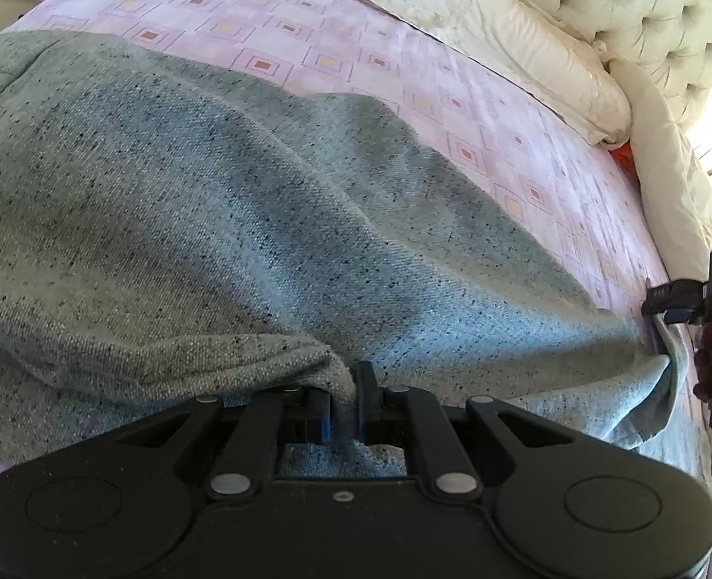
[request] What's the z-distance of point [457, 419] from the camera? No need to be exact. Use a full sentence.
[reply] Point [457, 419] has a depth from the camera of 0.09 meters.
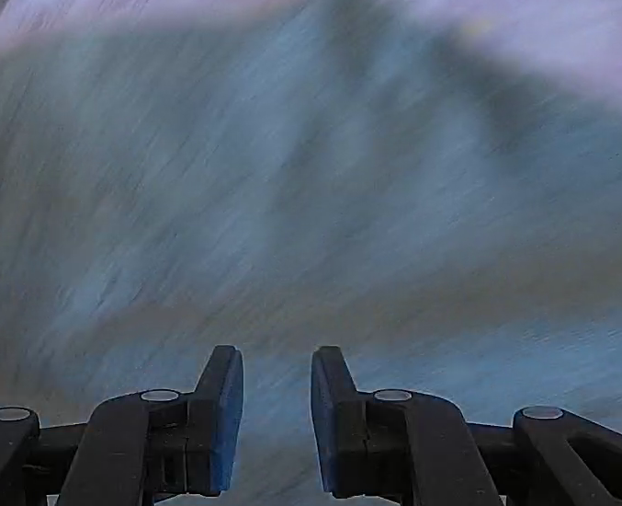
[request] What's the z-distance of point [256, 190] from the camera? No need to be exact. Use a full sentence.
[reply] Point [256, 190] has a depth from the camera of 0.26 meters.
